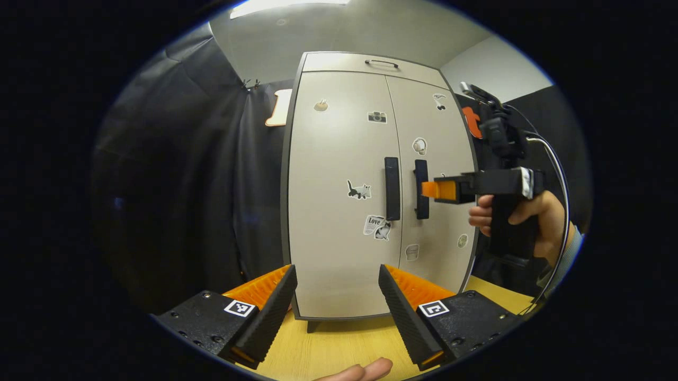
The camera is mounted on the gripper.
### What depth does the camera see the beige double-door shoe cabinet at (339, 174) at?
About 0.350 metres

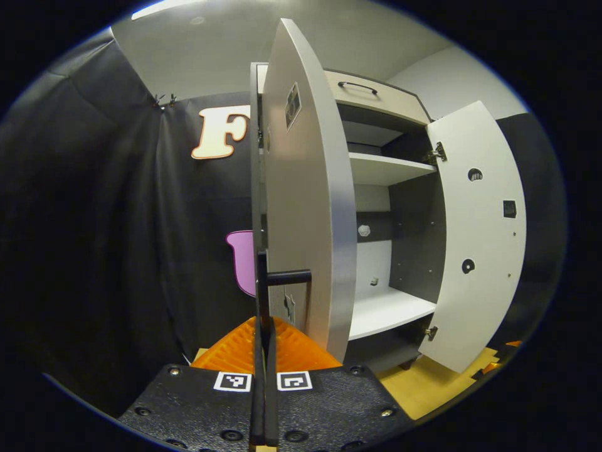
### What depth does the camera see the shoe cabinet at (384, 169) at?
About 0.479 metres

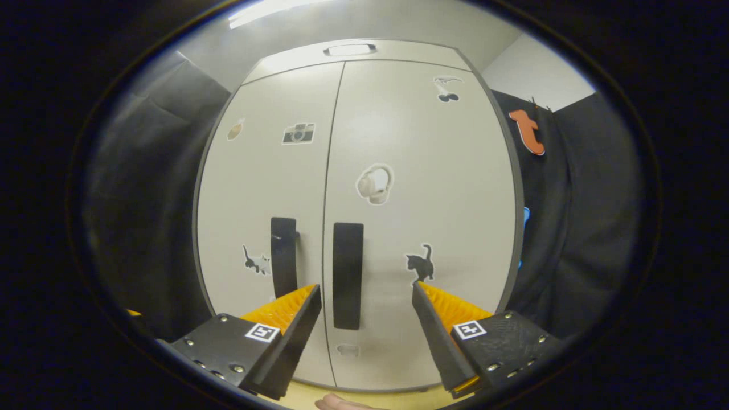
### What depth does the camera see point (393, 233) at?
About 0.194 metres

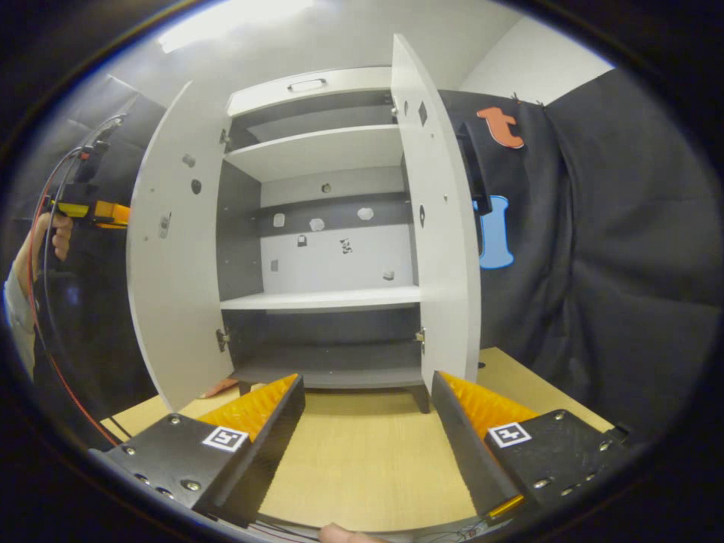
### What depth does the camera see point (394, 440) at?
About 0.340 metres

